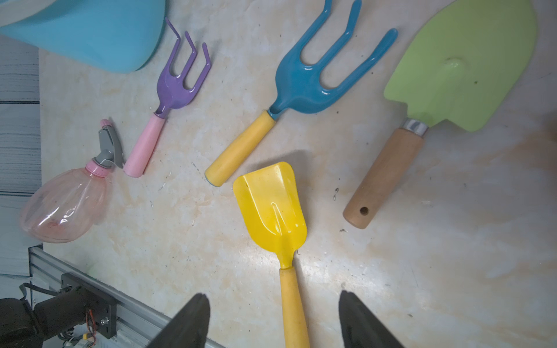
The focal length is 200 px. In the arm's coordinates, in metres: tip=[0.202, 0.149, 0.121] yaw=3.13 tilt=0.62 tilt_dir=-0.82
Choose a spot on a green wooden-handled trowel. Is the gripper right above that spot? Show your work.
Green wooden-handled trowel: pixel (452, 75)
Spot straight below the gripper: (324, 235)
Gap right in the image: about 0.092 m
Gap up in the image: about 0.123 m
Image right, in the arm's axes = (cos(yaw), sin(yaw)) = (cos(3.13), sin(3.13)) = (-1.000, 0.012)
Image up, in the arm's axes = (-sin(yaw), cos(yaw)) = (-0.012, -1.000)
Move = gap right * image right + gap up * image up = 0.092 * (-1.000, 0.012) + 0.123 * (-0.012, -1.000) = (-0.093, -0.122) m
New position = tip + move = (0.202, 0.149) + (-0.093, -0.122) = (0.109, 0.027) m
Length of the move = sqrt((-0.093)^2 + (-0.122)^2) = 0.153 m
Lined up (within 0.02 m)? 0.153 >= 0.02, so no
